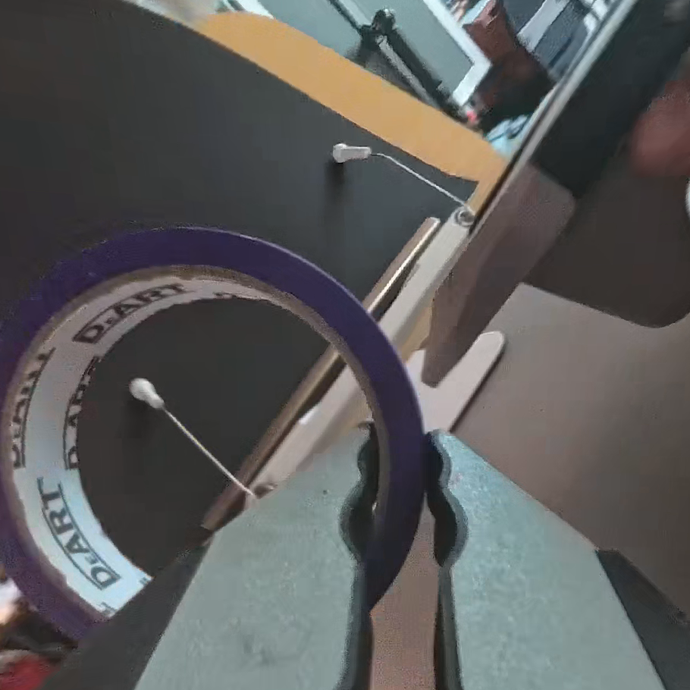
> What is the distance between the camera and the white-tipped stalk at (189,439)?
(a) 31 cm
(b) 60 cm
(a)
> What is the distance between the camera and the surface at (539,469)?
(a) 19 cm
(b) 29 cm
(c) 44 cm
(b)
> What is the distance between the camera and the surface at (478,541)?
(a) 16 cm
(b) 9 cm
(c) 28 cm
(b)
